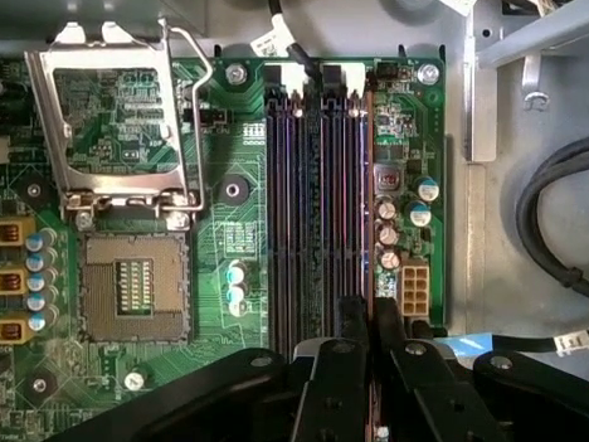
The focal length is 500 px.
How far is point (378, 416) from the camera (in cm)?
12.5
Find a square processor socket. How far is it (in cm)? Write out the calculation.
Position in the image: (134, 277)
Edges: (81, 288), (189, 288)
Size in pixels = 189 - 81 = 108 px
Real size ≈ 4.1 cm
Distance from the camera = focal length * real size / size in pixels = 500 * 4.1 / 108 = 19.0 cm
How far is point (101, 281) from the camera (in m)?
0.186
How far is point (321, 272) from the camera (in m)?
0.185
